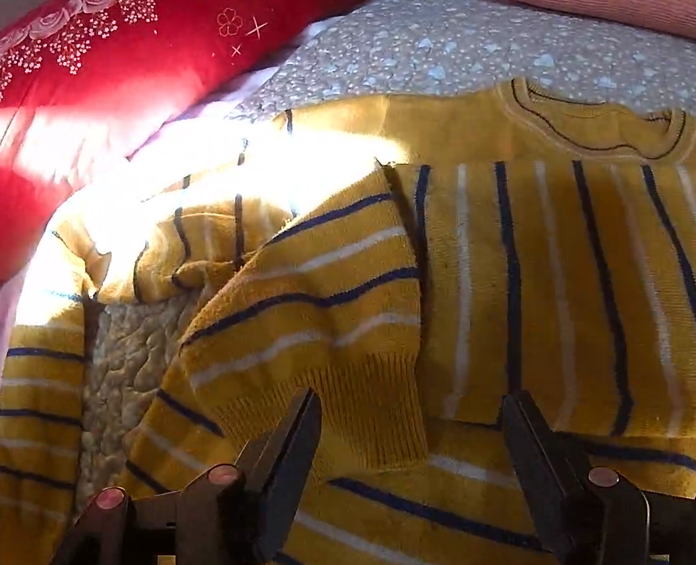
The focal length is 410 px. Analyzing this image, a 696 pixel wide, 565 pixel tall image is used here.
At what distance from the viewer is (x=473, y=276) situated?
173 millimetres

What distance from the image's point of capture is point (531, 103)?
245mm

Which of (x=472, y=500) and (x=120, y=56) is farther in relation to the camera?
(x=120, y=56)

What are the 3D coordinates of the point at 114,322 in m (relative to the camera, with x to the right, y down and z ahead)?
(-0.163, 0.026, 0.248)

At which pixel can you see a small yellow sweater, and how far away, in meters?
(603, 285), 0.151 meters

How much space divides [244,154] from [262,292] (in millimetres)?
175

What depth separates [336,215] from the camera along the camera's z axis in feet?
0.654

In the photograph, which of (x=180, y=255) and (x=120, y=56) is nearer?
(x=180, y=255)

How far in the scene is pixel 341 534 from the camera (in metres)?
0.134

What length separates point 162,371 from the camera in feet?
0.699

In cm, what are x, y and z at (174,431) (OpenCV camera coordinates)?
(-8.9, 7.2, 18.1)

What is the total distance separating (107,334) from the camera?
244 mm

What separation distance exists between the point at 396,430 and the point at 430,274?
0.070m

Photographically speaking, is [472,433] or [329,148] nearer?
[472,433]

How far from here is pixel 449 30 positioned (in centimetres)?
35.5

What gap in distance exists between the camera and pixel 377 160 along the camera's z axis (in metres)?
0.251

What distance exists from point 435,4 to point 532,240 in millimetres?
421

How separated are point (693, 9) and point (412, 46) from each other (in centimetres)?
30.1

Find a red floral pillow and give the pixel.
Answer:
(87, 60)
